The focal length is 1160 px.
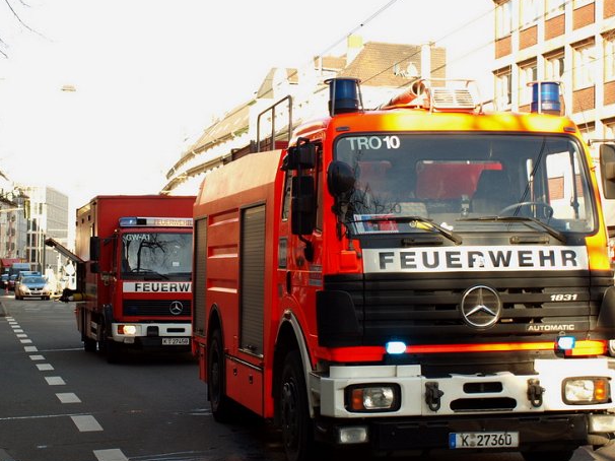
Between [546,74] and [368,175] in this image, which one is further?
[546,74]

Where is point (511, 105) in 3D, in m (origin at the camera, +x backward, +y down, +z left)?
(-50.20, -5.39, -8.78)

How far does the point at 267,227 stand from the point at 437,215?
2.09 m

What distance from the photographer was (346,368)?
7.80 meters

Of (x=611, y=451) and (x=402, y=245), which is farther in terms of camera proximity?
(x=611, y=451)

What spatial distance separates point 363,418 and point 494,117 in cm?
251

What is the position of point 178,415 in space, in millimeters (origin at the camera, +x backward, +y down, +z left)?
(-12975, 2064, 1443)

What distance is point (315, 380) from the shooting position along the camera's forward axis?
8.09 m

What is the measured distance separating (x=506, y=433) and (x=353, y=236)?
66.4 inches

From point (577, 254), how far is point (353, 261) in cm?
163

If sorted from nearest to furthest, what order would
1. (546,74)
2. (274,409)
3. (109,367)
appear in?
1. (274,409)
2. (109,367)
3. (546,74)

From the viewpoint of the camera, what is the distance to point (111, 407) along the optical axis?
13.8m

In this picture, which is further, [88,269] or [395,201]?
[88,269]

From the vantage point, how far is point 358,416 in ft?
25.4

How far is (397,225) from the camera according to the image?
26.4ft

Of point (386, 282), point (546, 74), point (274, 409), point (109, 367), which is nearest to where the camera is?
point (386, 282)

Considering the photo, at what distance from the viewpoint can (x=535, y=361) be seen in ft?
26.6

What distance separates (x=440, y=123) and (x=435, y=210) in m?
0.77

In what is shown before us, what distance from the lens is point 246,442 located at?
10.9 m

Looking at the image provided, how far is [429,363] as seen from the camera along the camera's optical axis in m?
7.95

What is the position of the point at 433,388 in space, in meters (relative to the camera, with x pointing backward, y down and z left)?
(-7.85, 1.06, -0.84)

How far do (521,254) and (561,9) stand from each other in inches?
1550

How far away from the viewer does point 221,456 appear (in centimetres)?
1006
